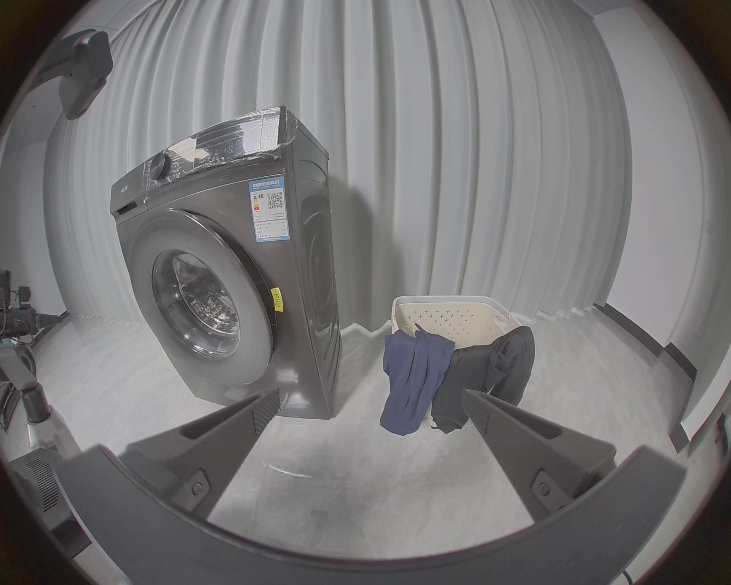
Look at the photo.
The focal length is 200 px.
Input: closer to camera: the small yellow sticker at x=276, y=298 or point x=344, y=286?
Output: the small yellow sticker at x=276, y=298
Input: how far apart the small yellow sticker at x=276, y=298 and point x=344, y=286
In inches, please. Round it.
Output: approximately 24 in
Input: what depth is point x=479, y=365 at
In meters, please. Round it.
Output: approximately 0.44 m
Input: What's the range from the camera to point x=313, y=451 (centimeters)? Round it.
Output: approximately 51 cm
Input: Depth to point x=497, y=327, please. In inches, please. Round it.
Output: approximately 24 in
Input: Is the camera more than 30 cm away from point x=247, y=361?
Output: yes
